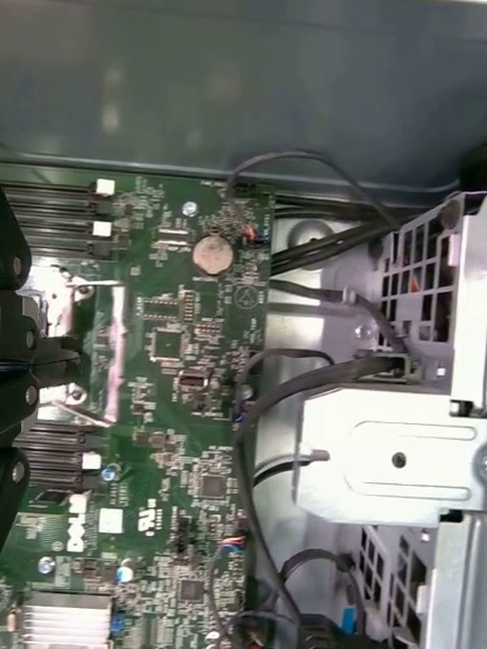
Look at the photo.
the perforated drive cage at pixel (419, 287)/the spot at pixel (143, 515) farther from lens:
The spot at pixel (143, 515).
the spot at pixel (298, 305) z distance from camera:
250 mm.
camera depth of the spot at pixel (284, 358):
242 mm.
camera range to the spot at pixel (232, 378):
235 mm.
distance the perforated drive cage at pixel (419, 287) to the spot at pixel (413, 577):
120 mm.
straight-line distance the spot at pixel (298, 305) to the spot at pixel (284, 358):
32 mm.
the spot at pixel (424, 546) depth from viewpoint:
166 mm.
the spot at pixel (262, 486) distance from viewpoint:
248 mm.
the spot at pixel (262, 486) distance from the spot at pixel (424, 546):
101 mm.
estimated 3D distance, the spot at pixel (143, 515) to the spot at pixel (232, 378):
88 mm.
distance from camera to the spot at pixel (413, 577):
174 mm.
